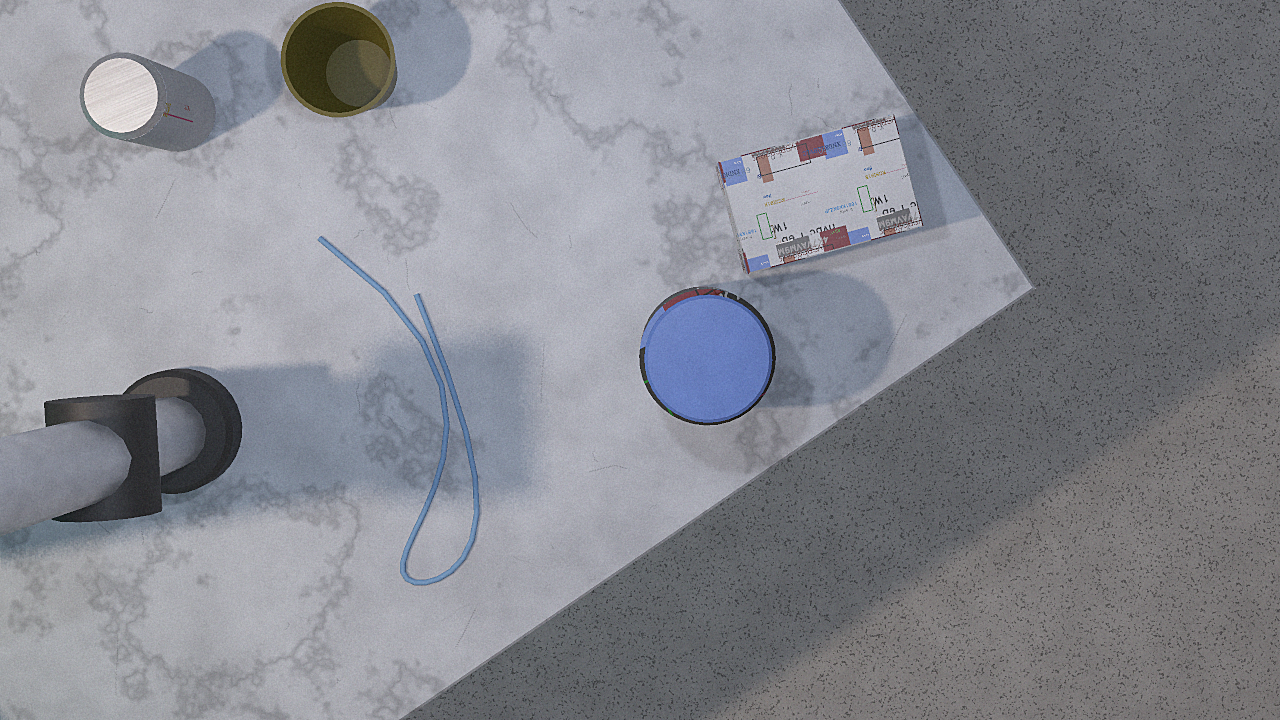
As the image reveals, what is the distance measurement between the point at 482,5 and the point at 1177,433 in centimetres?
123.1

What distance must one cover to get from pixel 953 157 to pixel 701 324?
1.107m

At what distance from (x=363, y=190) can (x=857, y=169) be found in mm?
337

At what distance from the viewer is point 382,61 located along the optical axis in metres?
1.236

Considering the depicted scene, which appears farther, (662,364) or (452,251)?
(452,251)

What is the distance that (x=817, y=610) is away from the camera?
2.177m

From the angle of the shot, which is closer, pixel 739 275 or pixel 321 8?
pixel 321 8

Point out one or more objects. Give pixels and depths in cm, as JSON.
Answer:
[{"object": "can", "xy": [146, 103], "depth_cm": 110.9}]

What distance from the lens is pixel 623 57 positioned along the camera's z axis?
4.063 feet

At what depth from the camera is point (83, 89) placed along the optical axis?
111.0 cm

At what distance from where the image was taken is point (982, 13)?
2.137 meters

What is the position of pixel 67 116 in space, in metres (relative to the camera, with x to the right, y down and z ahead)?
(-0.391, -0.166, 1.244)

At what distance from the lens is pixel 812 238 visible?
117.6 centimetres

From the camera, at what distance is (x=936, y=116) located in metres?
2.144

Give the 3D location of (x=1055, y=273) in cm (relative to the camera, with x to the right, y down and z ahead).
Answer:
(49.1, -10.2, 215.2)

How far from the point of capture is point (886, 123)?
1171mm

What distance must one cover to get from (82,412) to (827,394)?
493 mm

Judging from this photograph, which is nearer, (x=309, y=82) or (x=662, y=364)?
(x=662, y=364)
